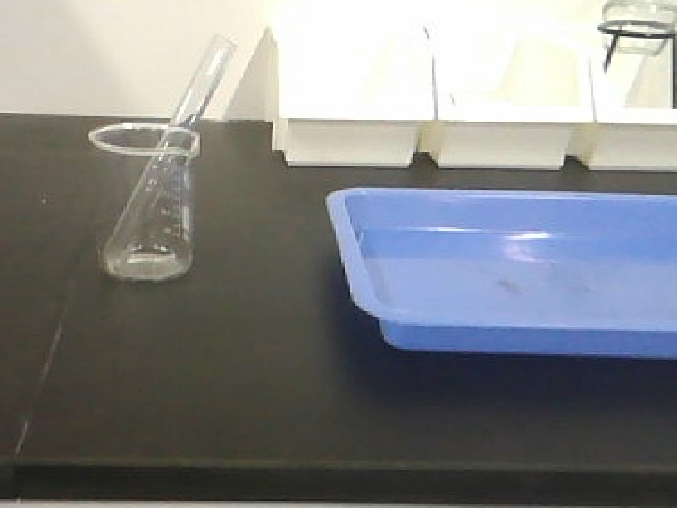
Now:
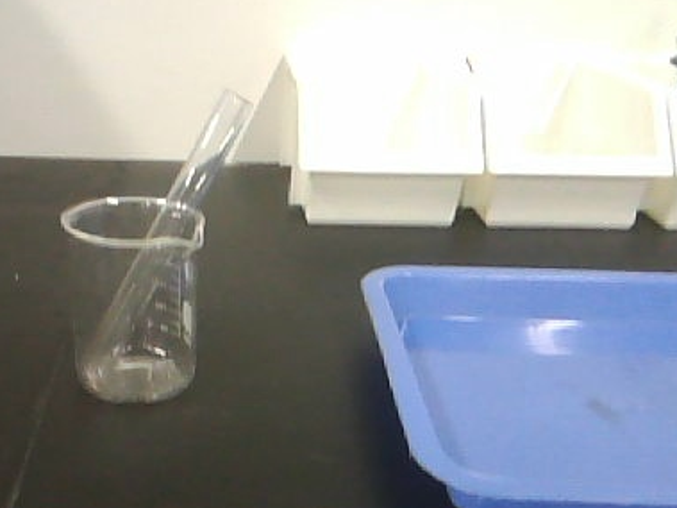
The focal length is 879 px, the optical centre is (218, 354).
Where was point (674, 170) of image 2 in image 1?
[594, 117]
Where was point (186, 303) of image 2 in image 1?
[185, 207]
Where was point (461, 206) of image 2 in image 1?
[418, 151]
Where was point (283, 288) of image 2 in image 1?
[264, 210]
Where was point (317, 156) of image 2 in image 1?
[294, 107]
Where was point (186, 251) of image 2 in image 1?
[186, 160]
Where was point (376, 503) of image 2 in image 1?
[328, 341]
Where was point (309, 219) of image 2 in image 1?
[289, 161]
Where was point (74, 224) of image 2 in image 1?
[98, 139]
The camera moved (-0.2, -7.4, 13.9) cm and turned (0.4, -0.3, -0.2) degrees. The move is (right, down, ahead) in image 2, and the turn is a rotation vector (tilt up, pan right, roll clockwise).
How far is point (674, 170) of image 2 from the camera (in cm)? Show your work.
Match in image 1: (594, 117)
Lens distortion: small
Without the rotation = (594, 117) rotated by (-0.4, 0.3, 0.2) degrees = (600, 124)
Parallax in x = 600 - 674 = -74 px
Pixels from centre = 600 - 218 = 382 px
Depth = (focal length · move right - pixels from centre · move ahead) / parallax = (879 · (-0.2) - 382 · 13.9) / (-74) = (-175.8 - 5309.8) / (-74) = -5485.6 / (-74) = 74.1 cm
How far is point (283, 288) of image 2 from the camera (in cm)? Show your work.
Match in image 1: (264, 210)
Lens distortion: small
Without the rotation = (264, 210) rotated by (-0.4, 0.3, 0.2) degrees = (269, 216)
Parallax in y = 216 - 288 = -72 px
Pixels from centre = 216 - 354 = -138 px
Depth = (focal length · move down - pixels from centre · move ahead) / parallax = (879 · (-7.4) - (-138) · 13.9) / (-72) = (-6504.6 - (-1918.2)) / (-72) = -4586.4 / (-72) = 63.7 cm
